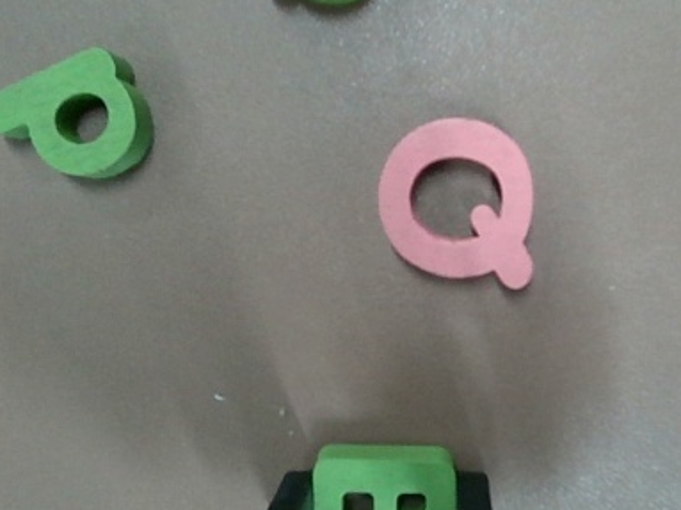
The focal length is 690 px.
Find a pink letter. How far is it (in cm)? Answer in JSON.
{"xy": [498, 251], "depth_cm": 14.3}
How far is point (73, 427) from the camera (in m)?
0.160
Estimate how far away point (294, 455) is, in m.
0.158
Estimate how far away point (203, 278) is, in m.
0.155
